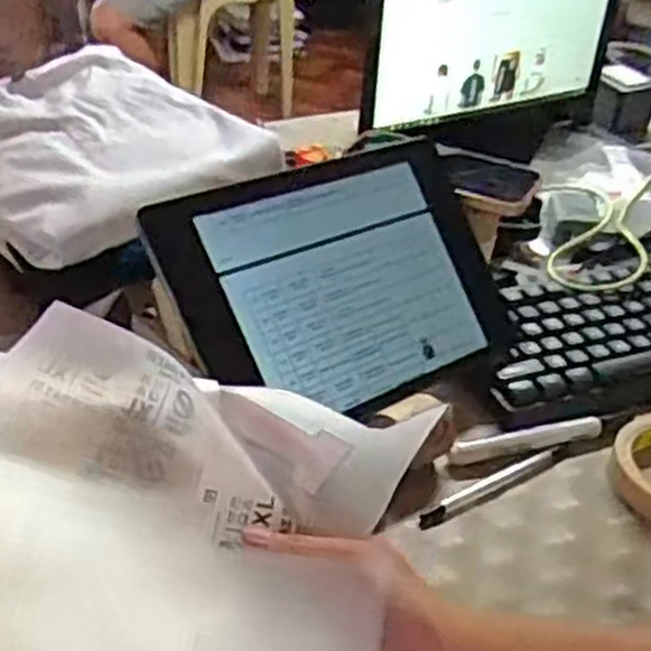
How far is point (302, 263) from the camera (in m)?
0.563
